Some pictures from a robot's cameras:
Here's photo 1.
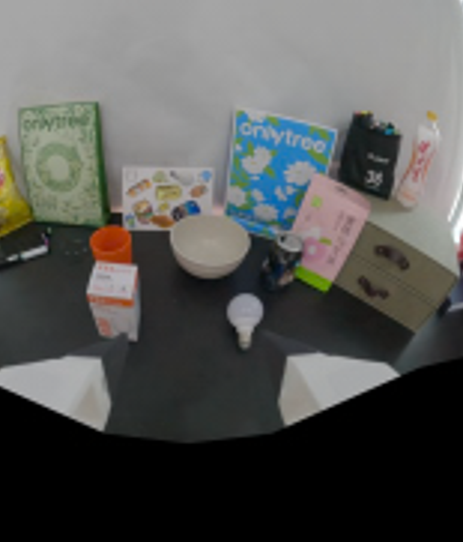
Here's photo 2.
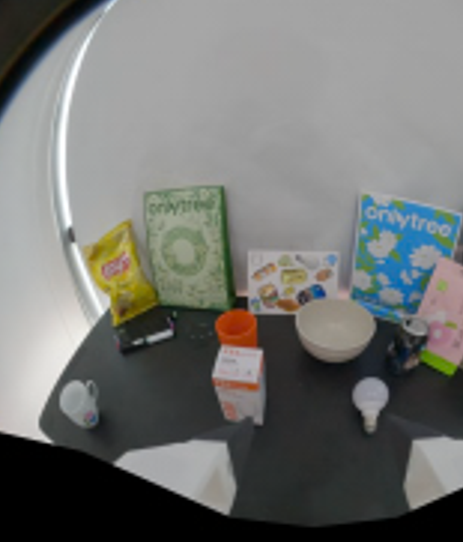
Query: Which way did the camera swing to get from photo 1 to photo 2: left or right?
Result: Left
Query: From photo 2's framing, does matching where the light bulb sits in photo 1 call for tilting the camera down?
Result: Yes
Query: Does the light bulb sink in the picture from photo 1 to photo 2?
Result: Yes
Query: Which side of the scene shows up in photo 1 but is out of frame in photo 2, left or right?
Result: Right
